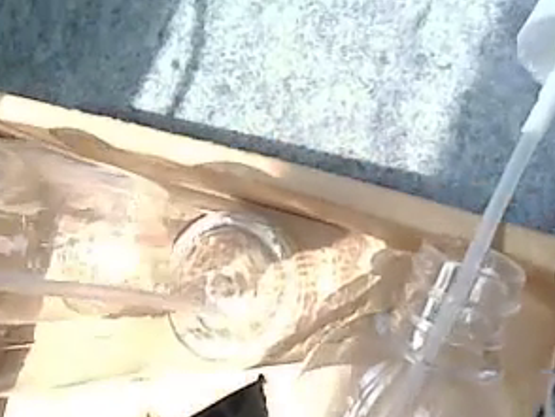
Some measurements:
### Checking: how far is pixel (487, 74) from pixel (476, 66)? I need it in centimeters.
0.3 cm.

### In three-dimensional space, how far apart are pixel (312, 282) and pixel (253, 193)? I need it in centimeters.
2.8 cm.

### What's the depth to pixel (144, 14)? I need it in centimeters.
23.3 cm.

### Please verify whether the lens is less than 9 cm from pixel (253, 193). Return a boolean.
False

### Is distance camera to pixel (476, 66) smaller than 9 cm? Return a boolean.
False

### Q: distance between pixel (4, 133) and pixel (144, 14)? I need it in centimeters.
5.6 cm.

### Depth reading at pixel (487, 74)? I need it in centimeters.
19.1 cm.

